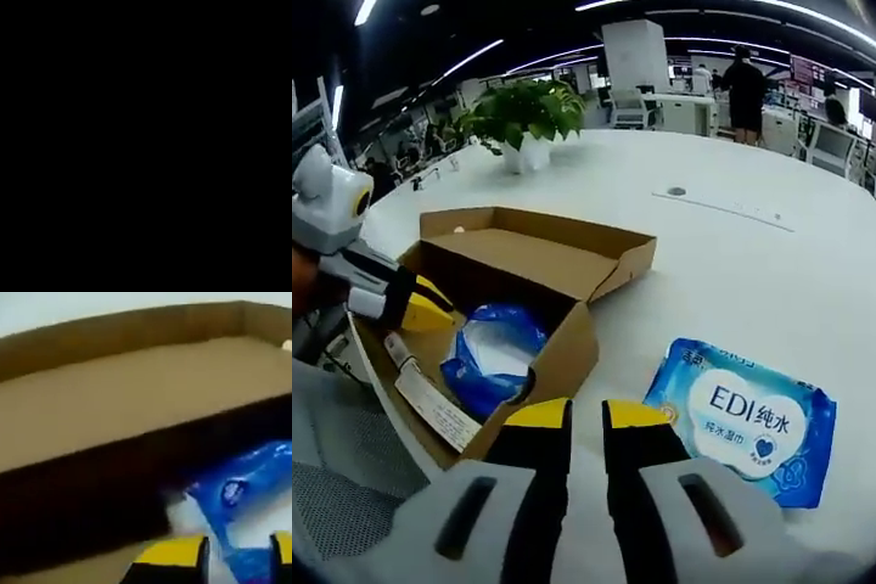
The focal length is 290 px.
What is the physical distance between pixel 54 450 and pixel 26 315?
10.84 inches

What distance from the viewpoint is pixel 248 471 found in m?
0.15

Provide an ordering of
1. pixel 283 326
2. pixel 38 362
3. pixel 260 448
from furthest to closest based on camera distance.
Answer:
pixel 38 362
pixel 283 326
pixel 260 448

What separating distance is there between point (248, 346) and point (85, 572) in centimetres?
22.7

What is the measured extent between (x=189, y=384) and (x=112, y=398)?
48 millimetres

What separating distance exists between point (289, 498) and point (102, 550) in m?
0.13

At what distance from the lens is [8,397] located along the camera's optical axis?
0.20 metres

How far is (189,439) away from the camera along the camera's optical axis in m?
0.14

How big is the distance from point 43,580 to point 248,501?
0.492 ft

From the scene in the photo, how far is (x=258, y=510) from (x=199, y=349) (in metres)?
0.16

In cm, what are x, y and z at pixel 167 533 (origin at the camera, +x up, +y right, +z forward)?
(-6.5, 1.2, 18.6)

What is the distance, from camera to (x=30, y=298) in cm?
34.5

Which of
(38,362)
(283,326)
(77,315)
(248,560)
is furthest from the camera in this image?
(77,315)

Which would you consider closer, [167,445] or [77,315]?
[167,445]

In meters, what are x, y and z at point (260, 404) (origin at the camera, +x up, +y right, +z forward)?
(0.018, 0.060, 0.140)

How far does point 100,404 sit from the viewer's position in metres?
0.17

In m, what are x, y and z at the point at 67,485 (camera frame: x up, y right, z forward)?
(-0.024, -0.042, 0.144)

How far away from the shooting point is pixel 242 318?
0.870 feet

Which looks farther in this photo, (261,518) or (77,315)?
(77,315)

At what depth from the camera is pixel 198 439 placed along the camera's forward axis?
0.14m

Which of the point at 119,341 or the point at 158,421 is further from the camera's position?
the point at 119,341

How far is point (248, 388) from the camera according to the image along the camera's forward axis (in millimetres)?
153

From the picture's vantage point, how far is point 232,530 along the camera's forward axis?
14.6 cm
